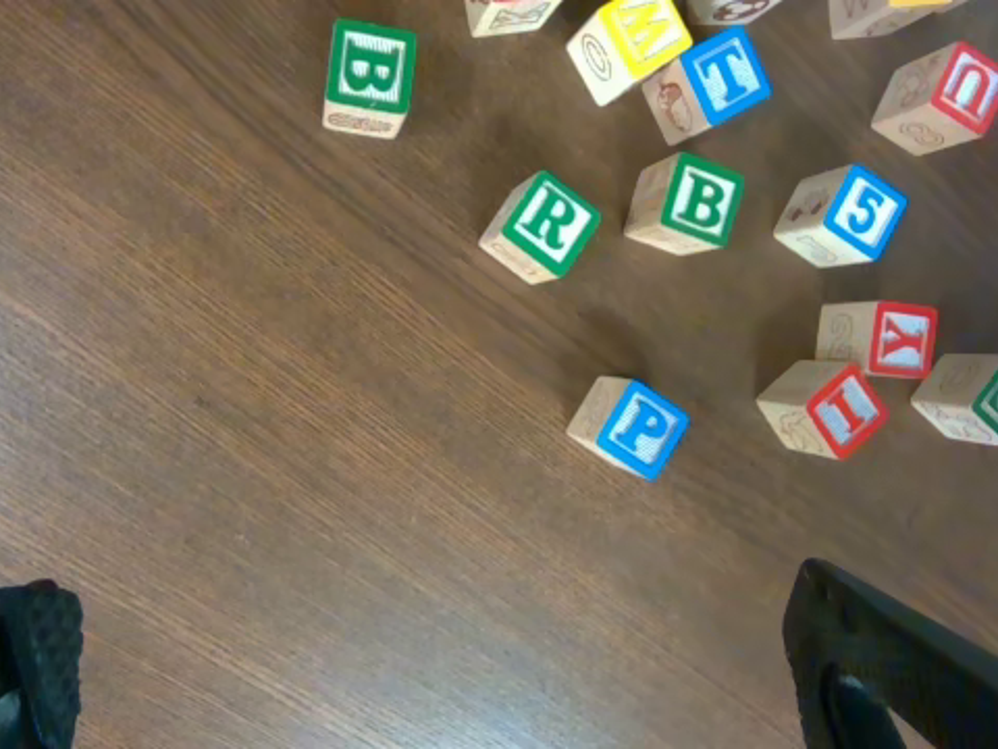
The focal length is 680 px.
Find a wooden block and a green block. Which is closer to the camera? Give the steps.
Wooden block: at (820, 404), depth ≈ 27.7 cm
Green block: at (373, 59), depth ≈ 24.2 cm
Compare the depths: 24.2 < 27.7
Closer: green block
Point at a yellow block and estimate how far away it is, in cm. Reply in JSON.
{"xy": [645, 53], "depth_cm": 25.8}
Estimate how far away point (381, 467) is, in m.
0.281
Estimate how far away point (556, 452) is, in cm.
29.3
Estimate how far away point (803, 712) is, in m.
0.084
